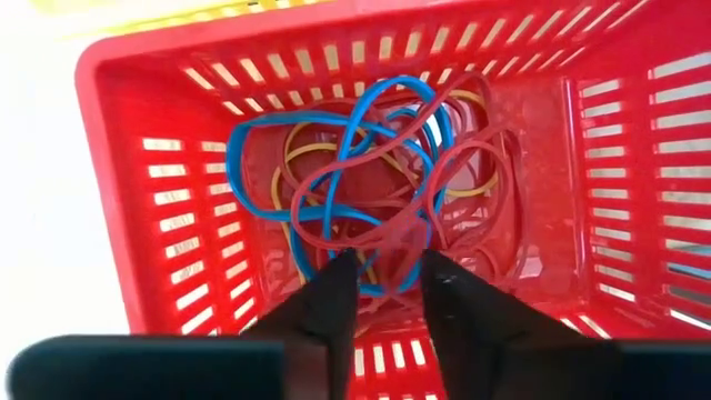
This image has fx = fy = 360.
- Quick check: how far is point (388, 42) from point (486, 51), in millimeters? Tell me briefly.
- The Euclidean distance from point (388, 42) to point (486, 51) measures 33 mm.
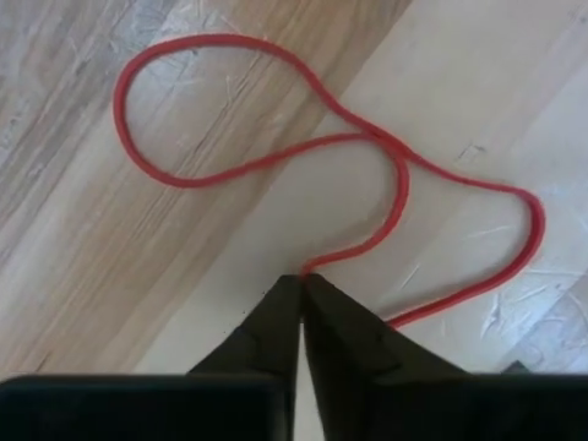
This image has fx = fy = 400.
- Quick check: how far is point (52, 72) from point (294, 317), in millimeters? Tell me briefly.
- The Euclidean distance from point (52, 72) to point (294, 317) measures 78 mm.
